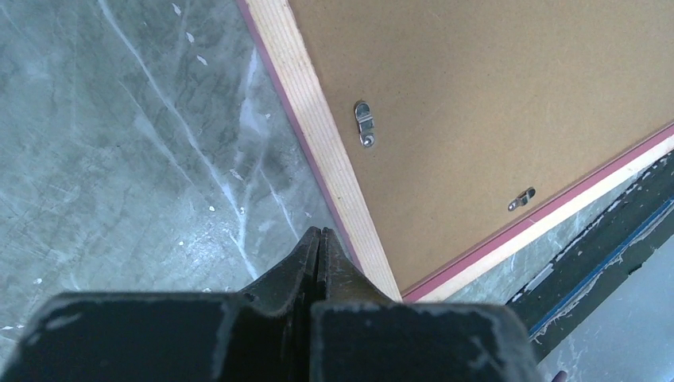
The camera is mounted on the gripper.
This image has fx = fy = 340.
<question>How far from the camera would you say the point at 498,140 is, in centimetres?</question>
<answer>21.2 cm</answer>
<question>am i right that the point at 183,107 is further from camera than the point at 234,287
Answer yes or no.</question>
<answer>No</answer>
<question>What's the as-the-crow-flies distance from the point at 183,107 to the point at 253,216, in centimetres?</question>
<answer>6.2 cm</answer>
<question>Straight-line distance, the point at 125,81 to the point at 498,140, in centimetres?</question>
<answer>20.0 cm</answer>
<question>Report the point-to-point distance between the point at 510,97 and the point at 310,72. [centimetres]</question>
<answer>12.7 cm</answer>
